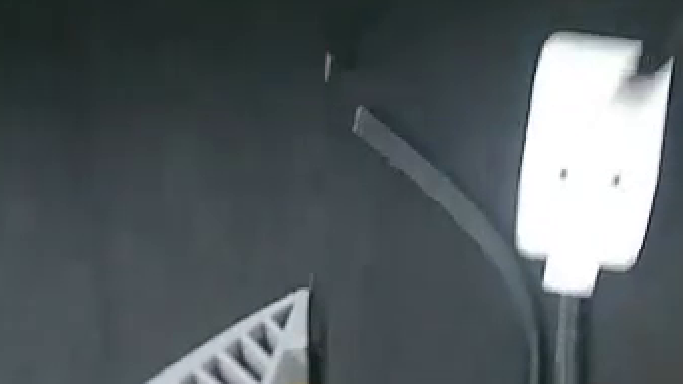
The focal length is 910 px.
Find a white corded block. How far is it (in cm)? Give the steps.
Pixel: (597, 119)
Endpoints: (572, 295), (608, 38)
Size in the image = √((608 − 572)² + (295 − 38)²) = 260 px
True size ≈ 6.1 cm
Distance from the camera = focal length × true size ÷ size in the image = 910 × 6.1 ÷ 260 = 21.4 cm
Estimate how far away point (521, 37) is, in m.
0.22
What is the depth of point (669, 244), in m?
0.21
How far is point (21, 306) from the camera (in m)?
0.23
